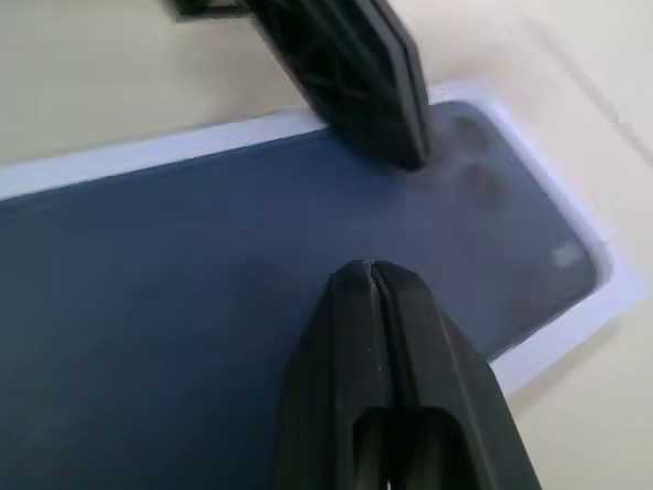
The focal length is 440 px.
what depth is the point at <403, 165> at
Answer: around 12.5 cm
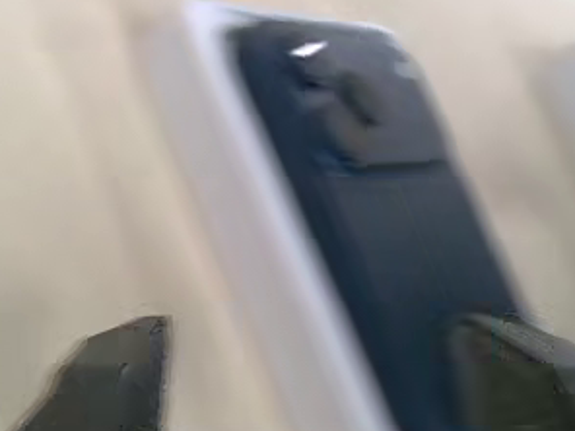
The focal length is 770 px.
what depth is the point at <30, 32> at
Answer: around 17.3 cm
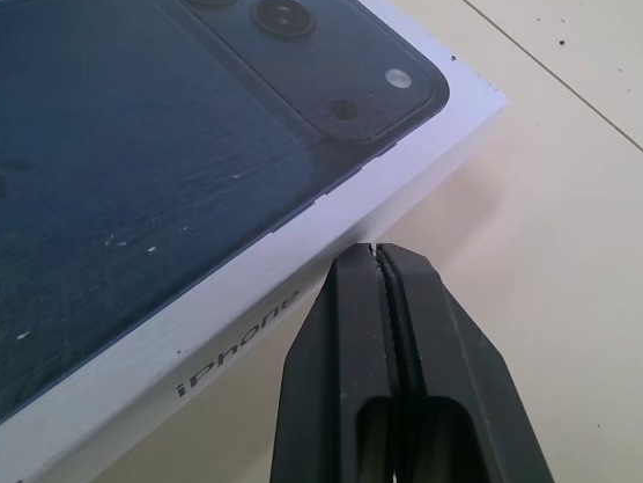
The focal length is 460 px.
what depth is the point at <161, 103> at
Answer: around 9.6 cm
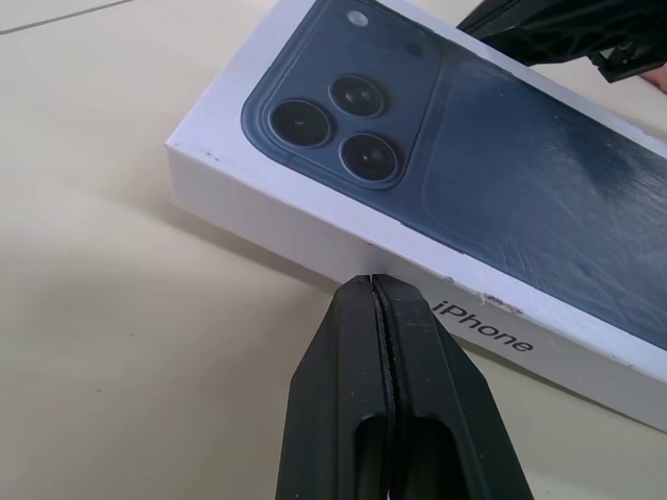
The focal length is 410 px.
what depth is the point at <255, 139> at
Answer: around 9.2 cm
